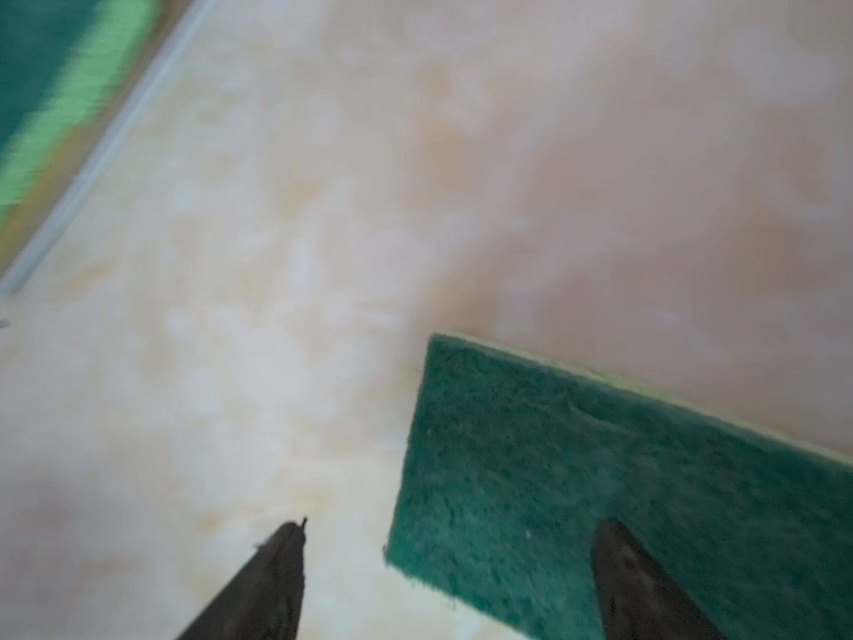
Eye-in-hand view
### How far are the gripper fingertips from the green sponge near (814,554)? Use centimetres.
~8.3 cm

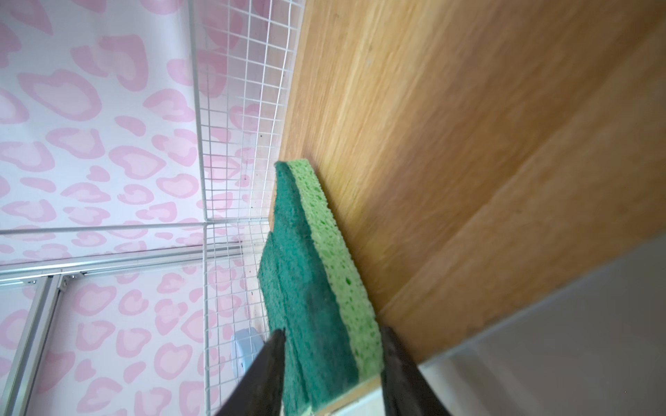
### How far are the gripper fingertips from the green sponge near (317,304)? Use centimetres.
~1.7 cm

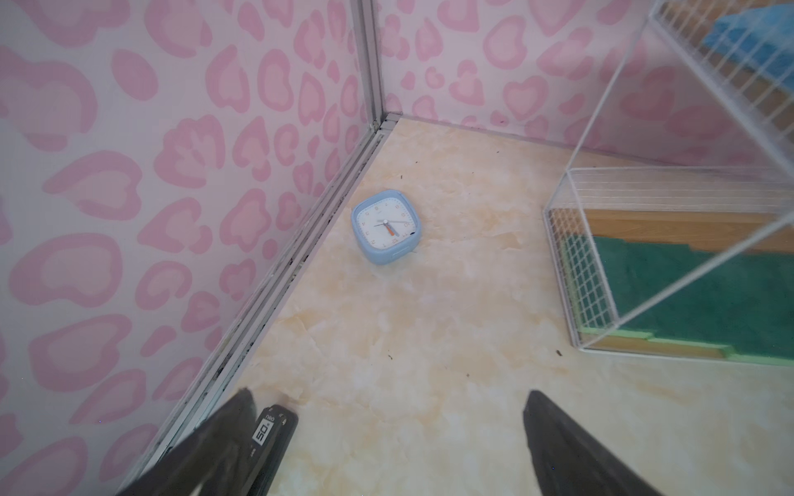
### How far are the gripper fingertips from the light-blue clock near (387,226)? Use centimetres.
~31.2 cm

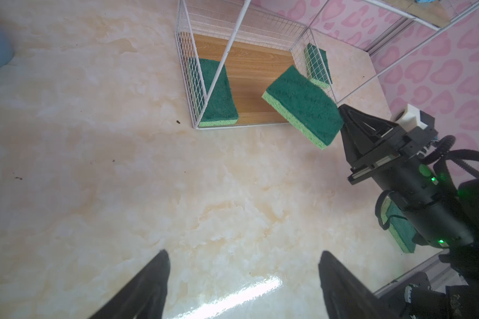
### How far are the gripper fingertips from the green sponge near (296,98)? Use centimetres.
~21.8 cm

